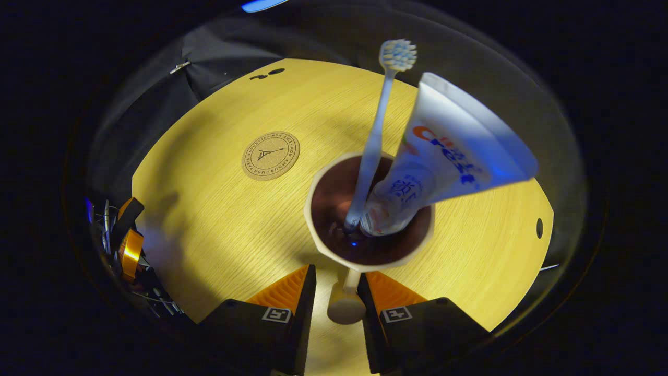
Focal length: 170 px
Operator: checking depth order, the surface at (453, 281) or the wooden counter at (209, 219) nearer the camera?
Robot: the surface at (453, 281)
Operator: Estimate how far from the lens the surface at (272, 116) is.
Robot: 26.5 cm
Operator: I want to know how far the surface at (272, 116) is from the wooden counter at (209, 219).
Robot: 22.8 cm
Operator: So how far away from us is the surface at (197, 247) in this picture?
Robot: 17.2 cm
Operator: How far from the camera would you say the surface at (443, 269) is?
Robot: 14.6 cm
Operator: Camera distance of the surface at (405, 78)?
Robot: 27.8 cm
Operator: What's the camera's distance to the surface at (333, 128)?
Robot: 23.8 cm
